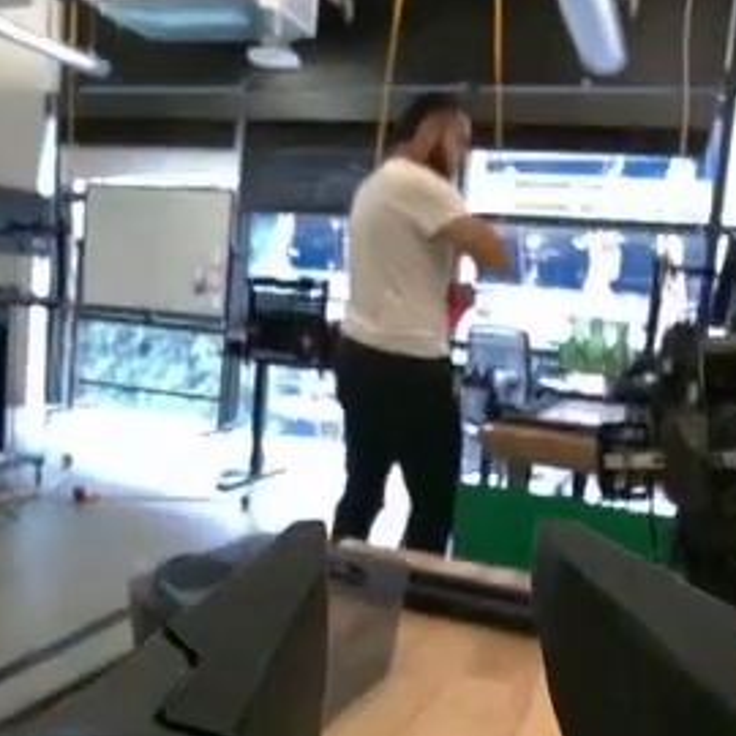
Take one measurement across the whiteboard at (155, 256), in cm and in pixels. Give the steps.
Actual span ≈ 70.3 cm
Edges: (151, 309), (161, 190)
Span in the image = sqrt((161 - 151)^2 + (309 - 190)^2) = 119 px
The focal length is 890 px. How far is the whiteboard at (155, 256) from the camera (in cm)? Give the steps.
Depth = focal length * actual span / span in the image = 890 * 70.3 / 119 = 525.8 cm
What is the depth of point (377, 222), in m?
2.353
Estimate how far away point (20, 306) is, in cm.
419.5
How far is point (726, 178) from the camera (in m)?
4.285
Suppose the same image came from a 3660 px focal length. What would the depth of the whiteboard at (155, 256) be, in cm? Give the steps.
Depth = focal length * actual span / span in the image = 3660 * 70.3 / 119 = 2162.2 cm
